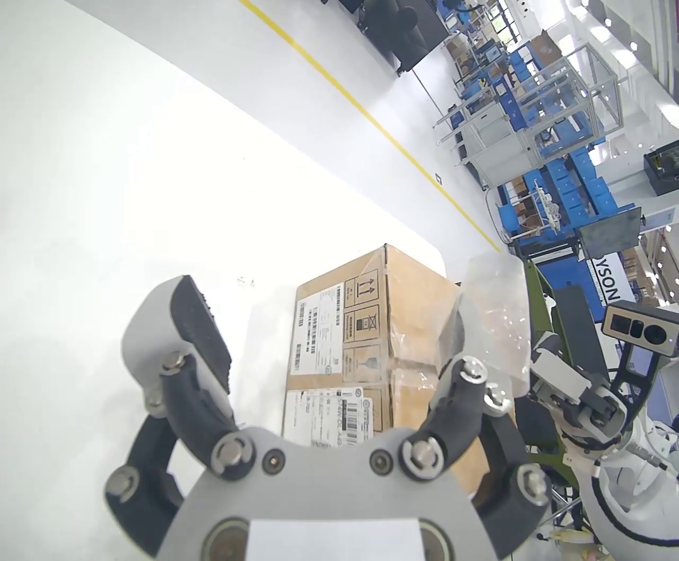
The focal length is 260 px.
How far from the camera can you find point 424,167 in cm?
277.4

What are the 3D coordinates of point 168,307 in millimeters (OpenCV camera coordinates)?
(-55, 8, 84)

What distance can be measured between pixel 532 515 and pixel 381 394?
161mm

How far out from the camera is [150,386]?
0.08 metres

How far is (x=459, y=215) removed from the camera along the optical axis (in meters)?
3.15

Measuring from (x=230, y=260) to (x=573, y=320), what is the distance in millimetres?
1621

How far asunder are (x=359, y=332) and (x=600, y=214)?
606.0 cm

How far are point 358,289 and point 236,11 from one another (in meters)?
2.10

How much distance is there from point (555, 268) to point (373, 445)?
22.146 ft

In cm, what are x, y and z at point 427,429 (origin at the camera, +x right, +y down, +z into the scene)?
(2.6, 3.9, 6.7)

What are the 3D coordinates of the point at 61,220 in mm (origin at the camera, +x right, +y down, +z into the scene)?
(-247, -59, 216)

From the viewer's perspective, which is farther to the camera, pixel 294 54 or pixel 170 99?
pixel 294 54

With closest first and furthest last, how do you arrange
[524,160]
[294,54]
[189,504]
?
[189,504] < [294,54] < [524,160]

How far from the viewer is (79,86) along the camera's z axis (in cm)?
24.7

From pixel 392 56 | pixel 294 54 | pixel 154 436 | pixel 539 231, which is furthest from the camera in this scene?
pixel 539 231

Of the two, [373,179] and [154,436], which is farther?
[373,179]

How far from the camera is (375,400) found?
0.21m

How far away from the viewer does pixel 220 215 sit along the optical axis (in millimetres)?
326

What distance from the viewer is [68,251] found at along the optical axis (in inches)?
8.42

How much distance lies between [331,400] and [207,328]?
7.45 inches

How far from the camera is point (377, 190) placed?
1.95m

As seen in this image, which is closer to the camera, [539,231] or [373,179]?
[373,179]

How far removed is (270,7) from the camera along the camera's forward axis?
64.93 inches
